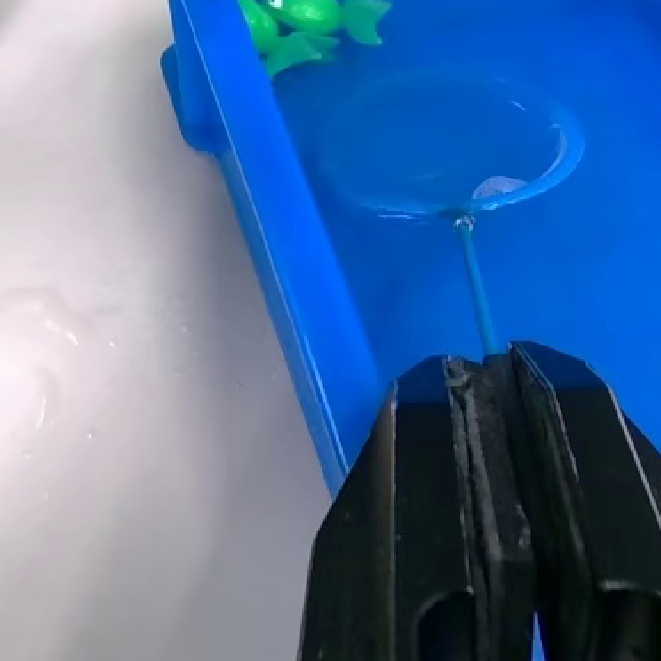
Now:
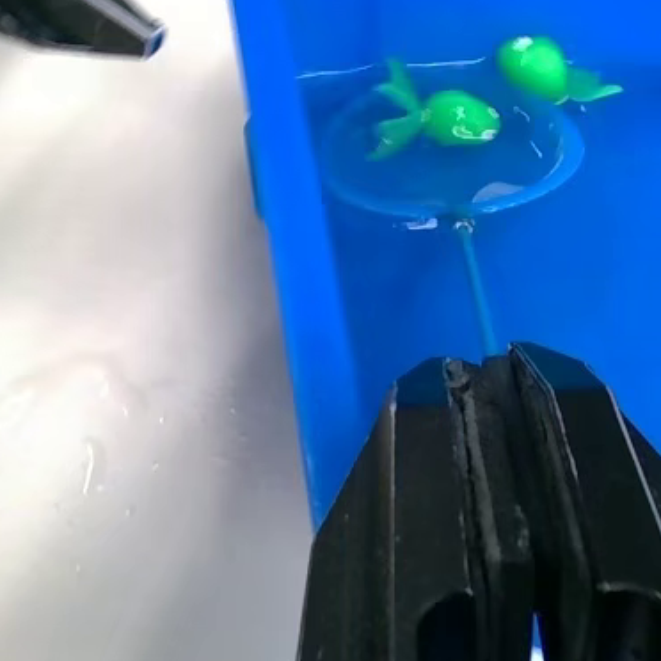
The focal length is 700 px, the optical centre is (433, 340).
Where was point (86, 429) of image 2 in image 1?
[33, 359]
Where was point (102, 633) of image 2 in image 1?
[83, 551]
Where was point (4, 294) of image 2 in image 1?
out of view
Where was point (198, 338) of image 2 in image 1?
[138, 262]
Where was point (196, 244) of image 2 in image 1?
[122, 169]
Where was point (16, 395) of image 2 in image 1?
out of view
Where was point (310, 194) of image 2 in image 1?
moved
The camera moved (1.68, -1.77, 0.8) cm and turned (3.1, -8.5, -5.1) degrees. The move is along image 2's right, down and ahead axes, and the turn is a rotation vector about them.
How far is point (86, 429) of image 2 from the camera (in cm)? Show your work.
In image 1: (33, 359)
Lens distortion: small
Without the rotation = (33, 359) rotated by (-3.1, 8.5, 5.1) degrees = (159, 366)
Disparity in x = 159 - 86 = 73 px
Pixels from centre = 159 - 433 = -274 px
Depth = (focal length · move right - pixels from centre · move ahead) / disparity = (700 · 1.68 - (-274) · 0.8) / 73 = (1176 - (-219.2)) / 73 = 1395.2 / 73 = 19.1 cm
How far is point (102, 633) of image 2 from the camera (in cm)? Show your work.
In image 1: (83, 551)
Lens distortion: small
Without the rotation = (83, 551) rotated by (-3.1, 8.5, 5.1) degrees = (182, 552)
Disparity in y = 552 - 633 = -81 px
Pixels from centre = 552 - 340 = 212 px
Depth = (focal length · move down - pixels from centre · move ahead) / disparity = (700 · (-1.77) - 212 · 0.8) / (-81) = (-1239 - 169.6) / (-81) = -1408.6 / (-81) = 17.4 cm
